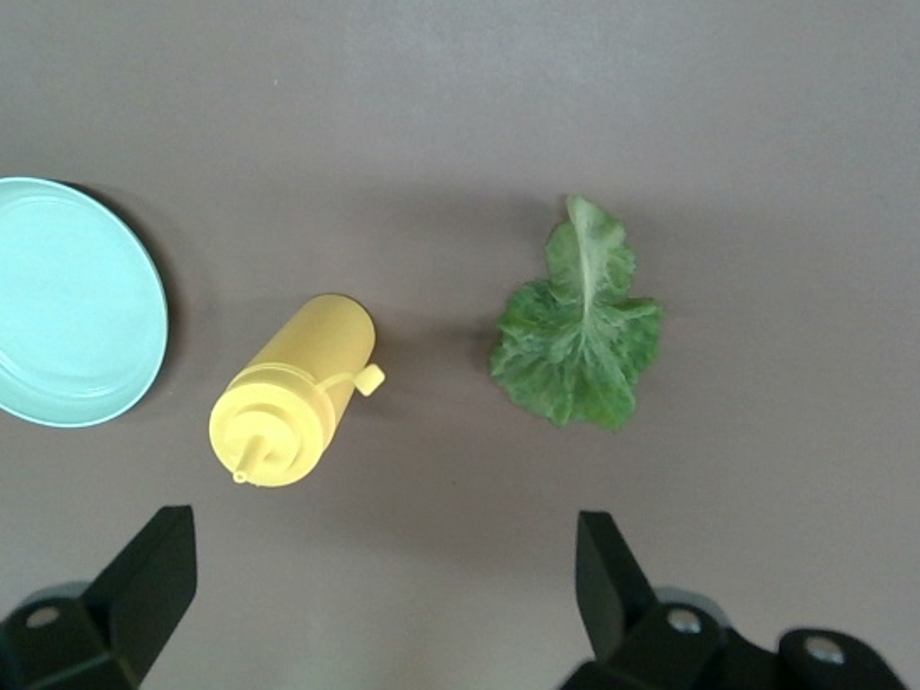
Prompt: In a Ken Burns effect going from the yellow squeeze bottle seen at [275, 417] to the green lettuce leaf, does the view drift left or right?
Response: Right.

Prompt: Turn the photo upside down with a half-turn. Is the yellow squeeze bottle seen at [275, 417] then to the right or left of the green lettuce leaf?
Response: Right.

